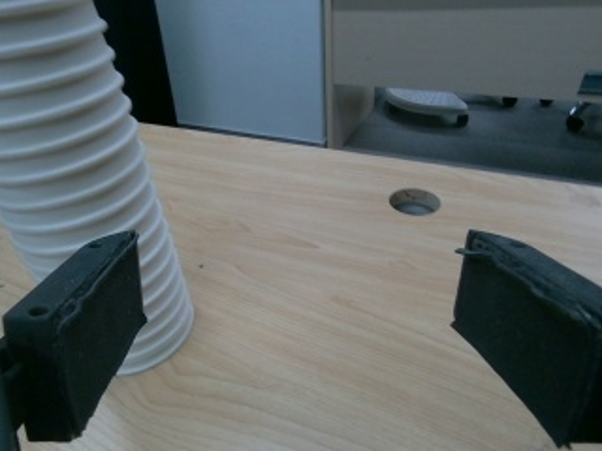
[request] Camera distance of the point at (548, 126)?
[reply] about 188.6 centimeters
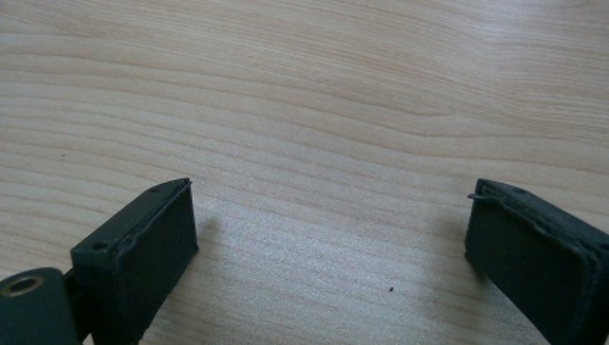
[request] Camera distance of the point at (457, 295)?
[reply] about 9.2 centimeters
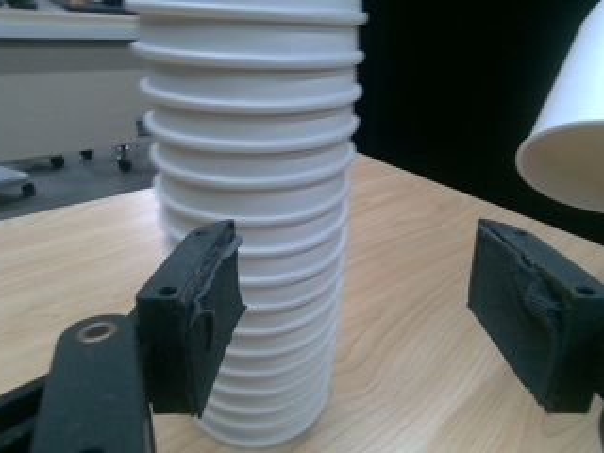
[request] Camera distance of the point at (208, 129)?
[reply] about 14.4 centimeters
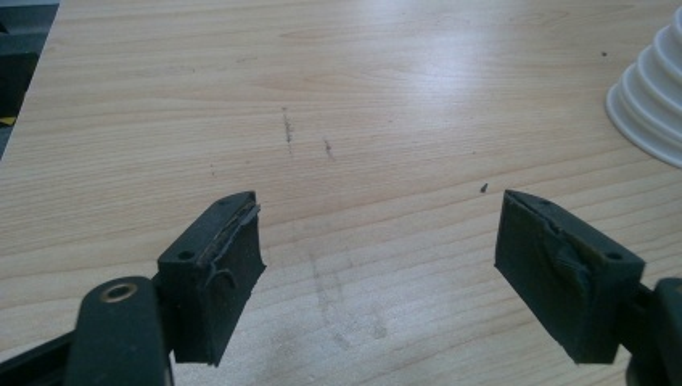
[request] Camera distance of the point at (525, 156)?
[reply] about 20.4 centimeters
